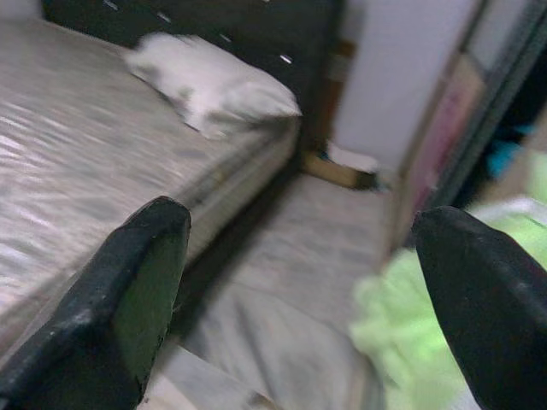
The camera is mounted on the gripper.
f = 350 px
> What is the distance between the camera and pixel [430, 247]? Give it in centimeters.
The depth is 9.5 centimeters.
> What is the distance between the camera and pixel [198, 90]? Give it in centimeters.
The depth is 99.0 centimeters.
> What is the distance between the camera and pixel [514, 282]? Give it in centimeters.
The depth is 6.4 centimeters.
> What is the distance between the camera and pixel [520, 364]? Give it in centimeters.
The depth is 6.2 centimeters.
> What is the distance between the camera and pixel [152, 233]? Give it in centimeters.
The depth is 7.4 centimeters.
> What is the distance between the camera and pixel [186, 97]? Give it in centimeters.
The depth is 101.5 centimeters.
